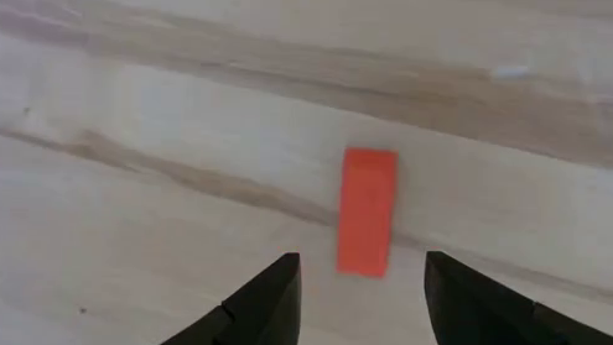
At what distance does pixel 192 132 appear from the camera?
17.9 centimetres

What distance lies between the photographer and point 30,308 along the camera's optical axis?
0.735 feet

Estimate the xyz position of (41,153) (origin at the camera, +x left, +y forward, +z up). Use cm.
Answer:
(13.3, 20.6, 0.9)

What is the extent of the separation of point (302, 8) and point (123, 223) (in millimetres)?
130

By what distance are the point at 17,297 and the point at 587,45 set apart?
0.295 metres

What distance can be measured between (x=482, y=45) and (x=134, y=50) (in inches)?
5.68

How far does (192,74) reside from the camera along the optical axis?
0.577ft

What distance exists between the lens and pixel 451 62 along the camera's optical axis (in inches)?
5.72

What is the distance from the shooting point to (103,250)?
20.3cm

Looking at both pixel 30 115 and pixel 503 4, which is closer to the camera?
pixel 503 4

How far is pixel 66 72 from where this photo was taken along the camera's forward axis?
0.640ft

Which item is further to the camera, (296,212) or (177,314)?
(177,314)

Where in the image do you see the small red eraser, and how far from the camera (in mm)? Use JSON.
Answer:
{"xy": [365, 212], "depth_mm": 155}

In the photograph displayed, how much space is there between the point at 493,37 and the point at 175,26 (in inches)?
5.00

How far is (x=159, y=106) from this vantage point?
0.600ft

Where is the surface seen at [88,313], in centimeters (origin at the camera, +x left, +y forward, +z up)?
(11.6, 21.2, -7.5)

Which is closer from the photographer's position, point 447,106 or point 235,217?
point 447,106

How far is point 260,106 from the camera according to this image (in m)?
0.169
